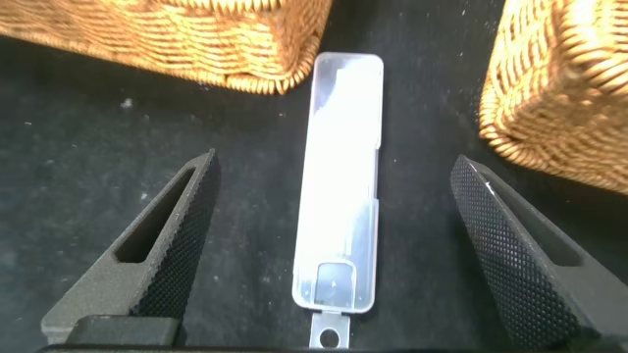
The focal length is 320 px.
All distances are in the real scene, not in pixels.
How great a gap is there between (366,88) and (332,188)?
5.5 cm

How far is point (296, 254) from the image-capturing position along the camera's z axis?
148mm

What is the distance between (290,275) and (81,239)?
0.352ft

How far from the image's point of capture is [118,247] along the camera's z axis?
81 mm

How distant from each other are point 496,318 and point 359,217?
7.5cm

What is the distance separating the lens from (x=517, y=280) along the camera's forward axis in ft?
0.281

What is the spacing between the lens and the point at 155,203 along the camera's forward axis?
0.094 metres

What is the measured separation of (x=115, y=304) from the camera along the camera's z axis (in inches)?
2.62

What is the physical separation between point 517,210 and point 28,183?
0.225 m

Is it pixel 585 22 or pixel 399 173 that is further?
pixel 399 173

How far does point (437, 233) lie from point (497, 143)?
5.4 cm

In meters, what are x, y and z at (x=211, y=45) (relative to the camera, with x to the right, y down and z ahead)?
(-0.046, -0.061, 0.144)

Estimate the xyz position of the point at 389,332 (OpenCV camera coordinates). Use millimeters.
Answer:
(34, 69, 142)

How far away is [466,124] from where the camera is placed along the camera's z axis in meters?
0.165

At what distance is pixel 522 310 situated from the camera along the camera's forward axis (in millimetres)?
83

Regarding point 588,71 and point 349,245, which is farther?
point 349,245

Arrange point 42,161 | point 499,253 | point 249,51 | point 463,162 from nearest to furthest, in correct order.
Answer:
point 499,253, point 463,162, point 249,51, point 42,161

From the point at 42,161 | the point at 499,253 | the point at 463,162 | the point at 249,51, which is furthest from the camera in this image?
the point at 42,161

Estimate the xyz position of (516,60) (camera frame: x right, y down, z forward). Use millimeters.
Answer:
(94, -55, 146)

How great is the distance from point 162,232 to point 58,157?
131 mm

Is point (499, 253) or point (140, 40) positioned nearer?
point (499, 253)

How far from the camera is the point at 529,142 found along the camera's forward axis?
0.150 meters

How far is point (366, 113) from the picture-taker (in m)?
0.161
